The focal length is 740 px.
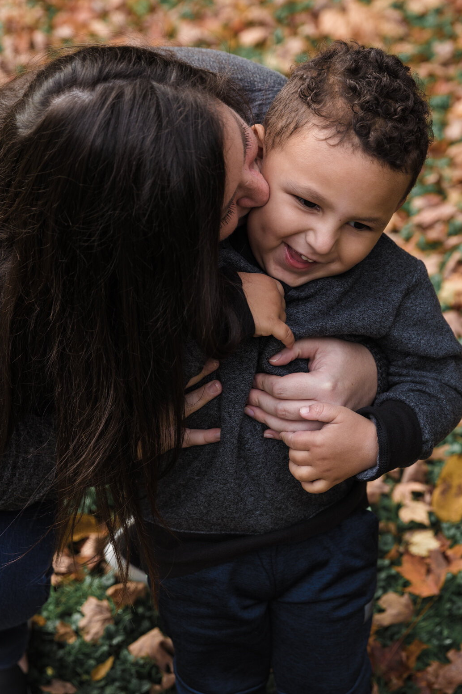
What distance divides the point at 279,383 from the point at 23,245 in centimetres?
62

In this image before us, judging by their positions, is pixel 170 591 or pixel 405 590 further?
pixel 405 590

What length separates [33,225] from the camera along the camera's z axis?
1337mm

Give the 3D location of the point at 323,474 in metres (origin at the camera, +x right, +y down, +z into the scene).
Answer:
(0.20, 0.27, 1.57)

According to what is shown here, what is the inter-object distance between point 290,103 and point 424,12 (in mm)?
3474

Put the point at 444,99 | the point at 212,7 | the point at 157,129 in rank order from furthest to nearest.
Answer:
the point at 212,7 → the point at 444,99 → the point at 157,129

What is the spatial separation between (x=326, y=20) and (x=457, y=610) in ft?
11.9

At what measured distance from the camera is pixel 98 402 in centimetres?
147

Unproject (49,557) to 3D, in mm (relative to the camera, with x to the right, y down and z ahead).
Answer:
(-462, 537, 1890)

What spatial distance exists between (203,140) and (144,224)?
0.19 metres

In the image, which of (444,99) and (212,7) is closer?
(444,99)

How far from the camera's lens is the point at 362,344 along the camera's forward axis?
173 cm

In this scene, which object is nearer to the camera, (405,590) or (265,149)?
(265,149)

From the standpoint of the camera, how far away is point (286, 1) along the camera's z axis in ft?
15.6

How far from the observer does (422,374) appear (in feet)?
5.64

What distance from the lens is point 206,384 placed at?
1.61 m

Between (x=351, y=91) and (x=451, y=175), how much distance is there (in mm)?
2248

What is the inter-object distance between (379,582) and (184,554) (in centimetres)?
87

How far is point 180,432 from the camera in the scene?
1519 mm

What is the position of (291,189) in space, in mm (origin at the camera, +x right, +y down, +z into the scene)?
(126, -329, 1532)

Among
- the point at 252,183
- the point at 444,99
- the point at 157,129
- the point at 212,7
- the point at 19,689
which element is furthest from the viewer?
the point at 212,7

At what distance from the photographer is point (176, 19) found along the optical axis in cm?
479

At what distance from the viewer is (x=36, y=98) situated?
4.42 ft
